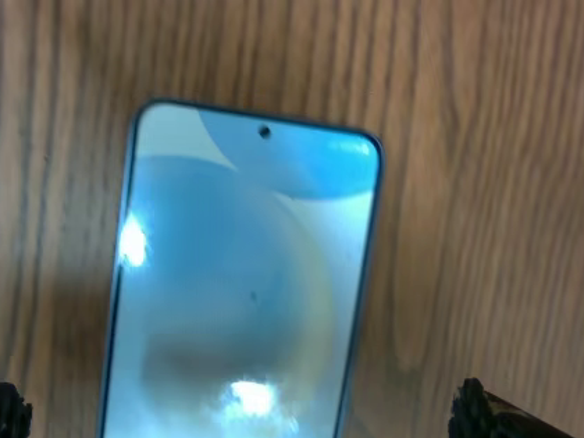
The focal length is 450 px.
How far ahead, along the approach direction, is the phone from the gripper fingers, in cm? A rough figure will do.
The approach depth from the fingertips to the phone is about 5 cm.

